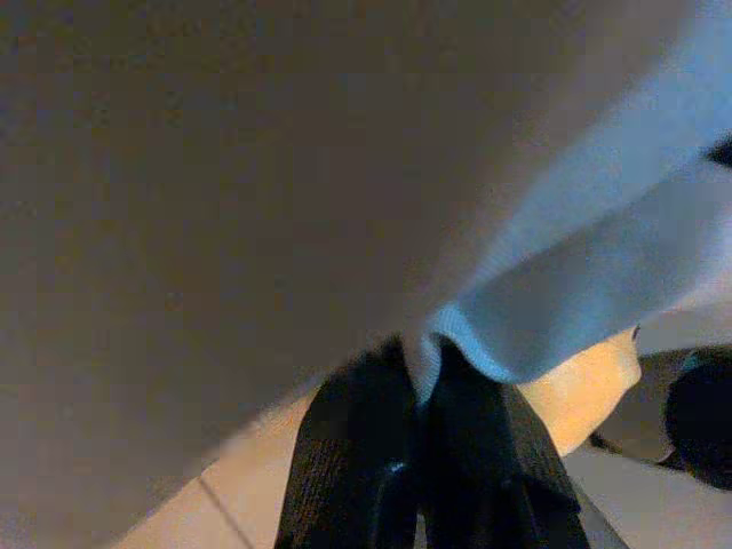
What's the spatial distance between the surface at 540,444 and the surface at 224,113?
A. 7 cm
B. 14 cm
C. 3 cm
A.
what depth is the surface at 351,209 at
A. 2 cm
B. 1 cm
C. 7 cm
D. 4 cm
C.
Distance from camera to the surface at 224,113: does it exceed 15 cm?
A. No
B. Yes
A.
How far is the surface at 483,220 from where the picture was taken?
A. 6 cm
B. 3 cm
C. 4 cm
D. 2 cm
A.
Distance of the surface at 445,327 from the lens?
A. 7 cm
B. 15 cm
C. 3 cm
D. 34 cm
A.
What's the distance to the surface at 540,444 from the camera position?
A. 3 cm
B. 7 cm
B.
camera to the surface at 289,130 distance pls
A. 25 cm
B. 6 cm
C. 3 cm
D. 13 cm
B.
